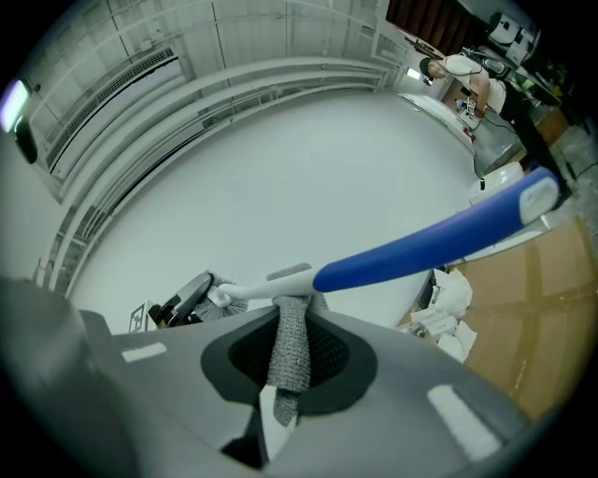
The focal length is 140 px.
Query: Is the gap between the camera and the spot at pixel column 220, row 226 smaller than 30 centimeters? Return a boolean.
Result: false
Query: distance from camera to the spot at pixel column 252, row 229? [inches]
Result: 28.0 inches
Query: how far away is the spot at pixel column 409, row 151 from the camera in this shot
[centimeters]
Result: 100.7 centimeters
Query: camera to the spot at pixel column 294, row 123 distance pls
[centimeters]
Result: 107.2 centimeters
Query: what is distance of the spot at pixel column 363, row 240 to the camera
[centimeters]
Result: 69.3 centimeters
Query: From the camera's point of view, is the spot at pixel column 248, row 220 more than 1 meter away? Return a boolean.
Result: false
